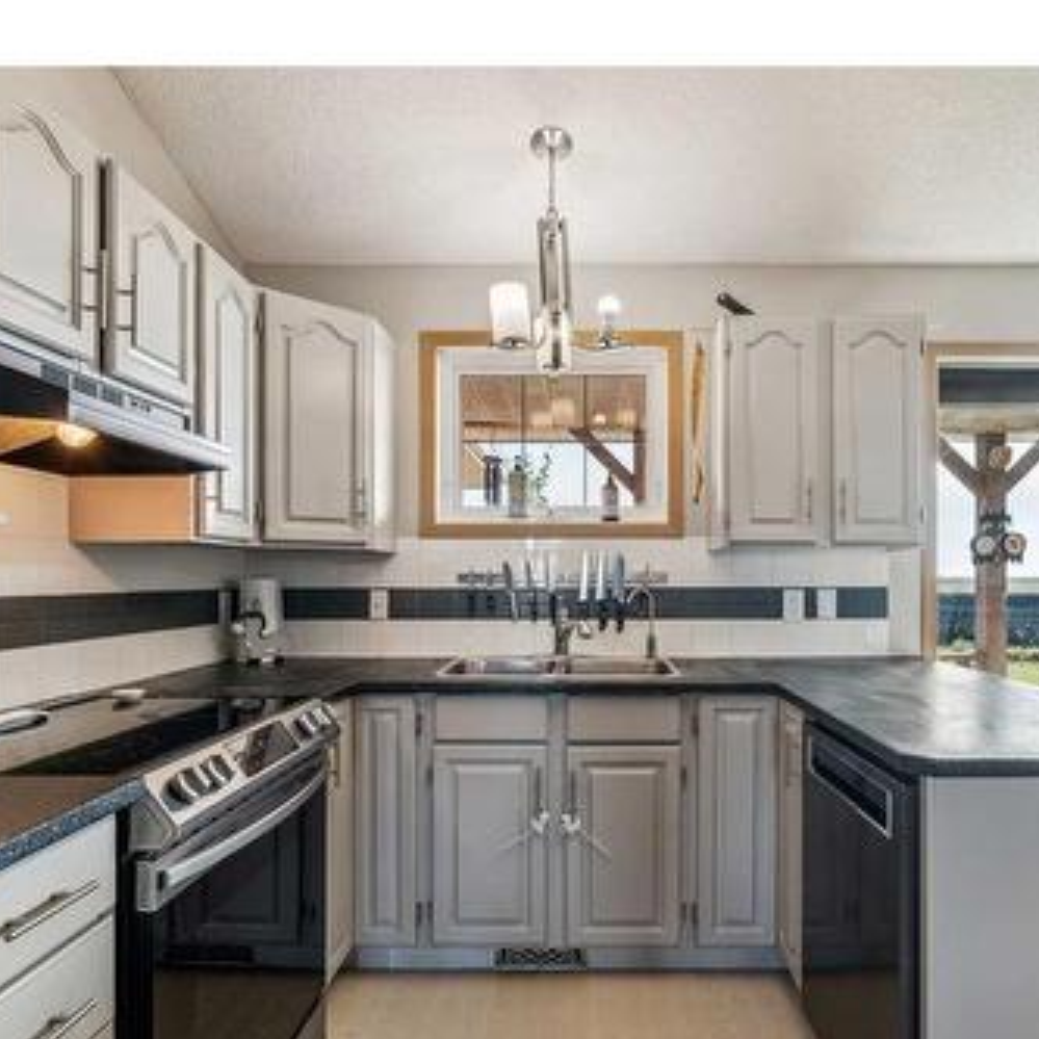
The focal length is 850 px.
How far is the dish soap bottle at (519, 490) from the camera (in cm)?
323.4
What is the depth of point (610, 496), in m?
3.252
